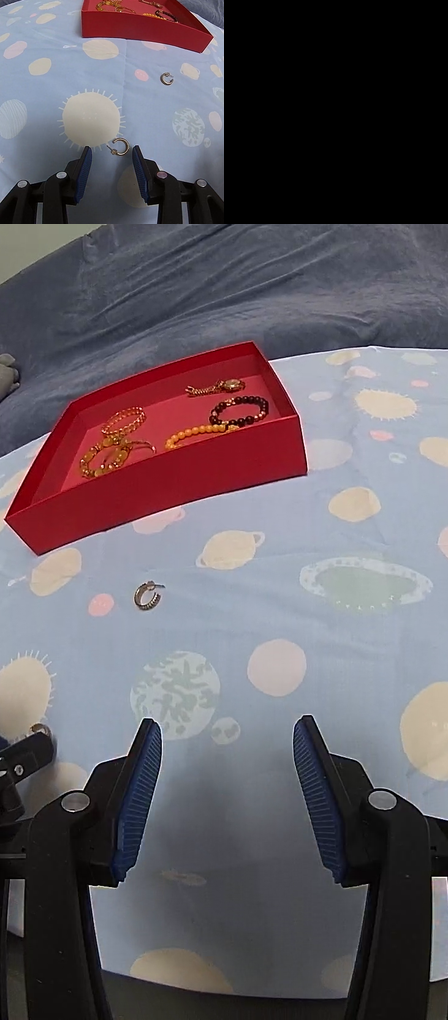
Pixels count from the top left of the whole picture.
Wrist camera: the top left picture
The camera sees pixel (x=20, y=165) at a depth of 10.7 cm.
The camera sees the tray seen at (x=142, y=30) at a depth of 18.0 cm.
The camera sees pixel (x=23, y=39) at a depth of 18.0 cm.
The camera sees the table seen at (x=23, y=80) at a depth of 14.6 cm.
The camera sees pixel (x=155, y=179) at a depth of 7.4 cm.
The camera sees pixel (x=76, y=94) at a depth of 14.7 cm.
